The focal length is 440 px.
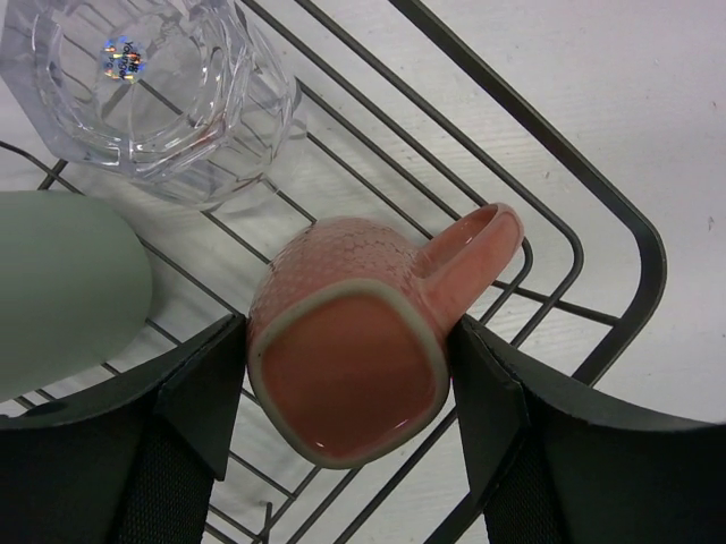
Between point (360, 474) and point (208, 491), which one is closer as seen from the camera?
point (208, 491)

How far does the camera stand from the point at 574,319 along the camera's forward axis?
251mm

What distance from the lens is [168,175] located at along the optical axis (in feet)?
0.414

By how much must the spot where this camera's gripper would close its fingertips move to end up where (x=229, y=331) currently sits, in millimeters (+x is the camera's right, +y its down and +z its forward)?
(-33, -8, -17)

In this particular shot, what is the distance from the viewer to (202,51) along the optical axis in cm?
11.6

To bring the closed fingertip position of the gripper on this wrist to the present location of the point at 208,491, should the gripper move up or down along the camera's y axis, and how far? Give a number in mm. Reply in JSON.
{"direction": "down", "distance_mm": 31}

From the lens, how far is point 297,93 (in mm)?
223

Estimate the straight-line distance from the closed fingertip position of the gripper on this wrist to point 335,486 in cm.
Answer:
14.4

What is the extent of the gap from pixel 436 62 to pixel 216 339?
0.599 feet

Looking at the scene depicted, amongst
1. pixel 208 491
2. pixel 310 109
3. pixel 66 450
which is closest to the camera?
pixel 66 450

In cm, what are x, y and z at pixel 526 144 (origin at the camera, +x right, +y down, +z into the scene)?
(8.4, -7.0, 23.6)

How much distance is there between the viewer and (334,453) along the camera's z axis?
120mm

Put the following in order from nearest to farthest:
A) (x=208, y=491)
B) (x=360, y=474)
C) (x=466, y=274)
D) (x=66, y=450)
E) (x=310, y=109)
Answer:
(x=66, y=450) < (x=208, y=491) < (x=466, y=274) < (x=310, y=109) < (x=360, y=474)

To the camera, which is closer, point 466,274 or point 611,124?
point 466,274

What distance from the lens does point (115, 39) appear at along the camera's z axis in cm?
11.2

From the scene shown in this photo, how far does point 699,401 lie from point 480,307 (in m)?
0.150

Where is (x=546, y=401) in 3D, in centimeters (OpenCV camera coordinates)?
(3.0, 2.2, 7.6)

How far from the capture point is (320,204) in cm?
23.3

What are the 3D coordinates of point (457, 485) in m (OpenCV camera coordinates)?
(0.052, 0.124, 0.259)

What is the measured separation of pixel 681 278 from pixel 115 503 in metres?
0.288

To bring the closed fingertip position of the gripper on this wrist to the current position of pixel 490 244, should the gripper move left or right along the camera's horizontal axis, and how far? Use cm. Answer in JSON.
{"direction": "right", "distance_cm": 4.8}

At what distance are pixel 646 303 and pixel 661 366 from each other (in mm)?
157

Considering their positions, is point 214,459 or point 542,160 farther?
point 542,160

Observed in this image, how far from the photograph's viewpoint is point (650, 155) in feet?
0.793

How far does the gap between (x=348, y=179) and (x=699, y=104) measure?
197 millimetres

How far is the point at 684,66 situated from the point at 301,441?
0.896 ft

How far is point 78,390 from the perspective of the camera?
0.774ft
